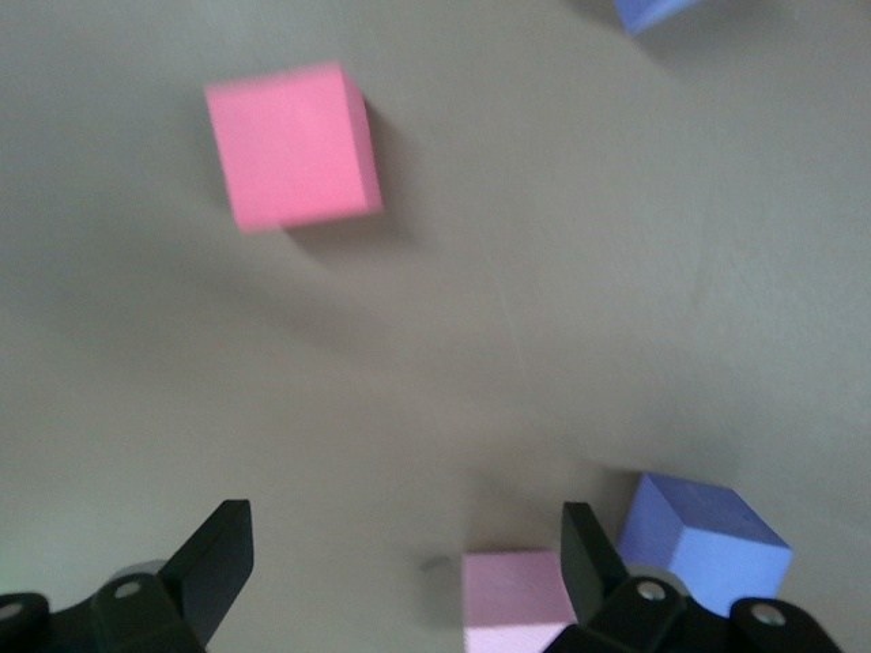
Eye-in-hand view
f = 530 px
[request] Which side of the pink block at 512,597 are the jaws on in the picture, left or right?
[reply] left
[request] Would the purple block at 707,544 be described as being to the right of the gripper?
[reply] yes
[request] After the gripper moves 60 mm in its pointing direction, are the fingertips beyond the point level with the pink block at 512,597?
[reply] no
